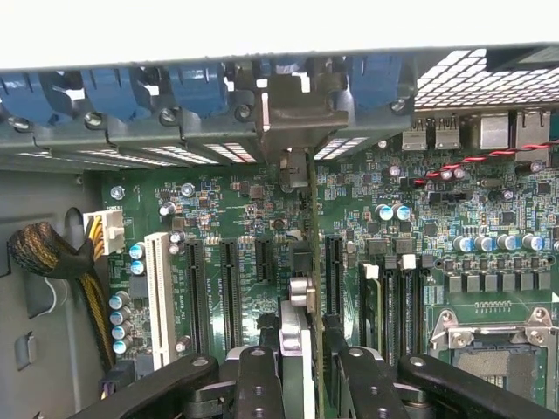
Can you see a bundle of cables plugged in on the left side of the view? Yes, a bundle of cables is plugged into a connector on the left.
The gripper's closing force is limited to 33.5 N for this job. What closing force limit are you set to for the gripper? 33.5 N
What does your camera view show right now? It shows the inside of a computer case with a circuit board full of slots and components, and a black gripper reaching in from the bottom to a card standing on edge.
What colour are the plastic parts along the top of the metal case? The plastic parts along the top are blue.
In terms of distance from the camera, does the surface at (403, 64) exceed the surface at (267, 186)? Nope.
